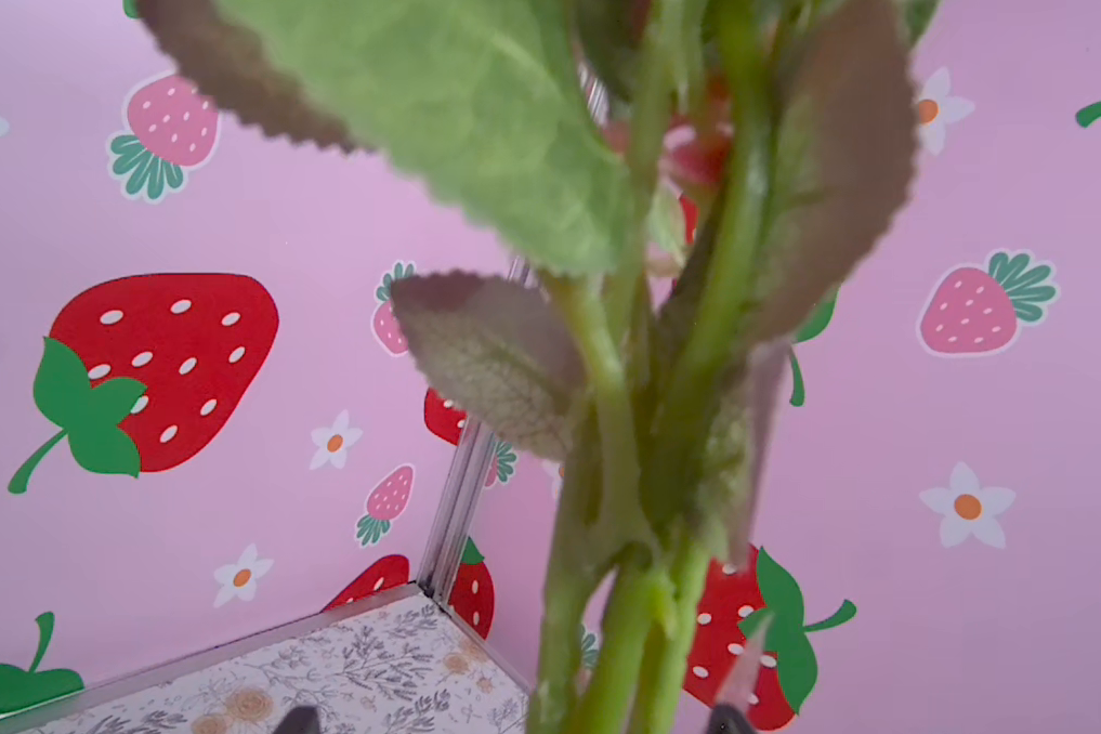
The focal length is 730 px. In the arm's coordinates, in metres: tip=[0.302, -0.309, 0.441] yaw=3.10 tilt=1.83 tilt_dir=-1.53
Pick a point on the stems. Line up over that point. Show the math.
Stems: at (615, 658)
Going straight down, the gripper lands at: (523, 730)
Gap right in the picture ≈ 0.006 m
Gap up in the picture ≈ -0.006 m (measured parallel to the ground, though from here the point appears above the landing spot)
Picture right, in the arm's axes = (cos(yaw), sin(yaw)) = (cos(3.10), sin(3.10)) = (-0.999, 0.042)
Picture up, in the arm's axes = (-sin(yaw), cos(yaw)) = (-0.042, -0.999)
Move = gap right × picture right + gap up × picture up = 0.006 × (-0.999, 0.042) + (-0.006) × (-0.042, -0.999) = (-0.006, 0.006) m
New position = tip + move = (0.302, -0.309) + (-0.006, 0.006) = (0.296, -0.303) m
Distance to move = √((-0.006)² + 0.006²) = 0.008 m
Lined up before the move (within 0.02 m)? 0.008 < 0.02, so yes
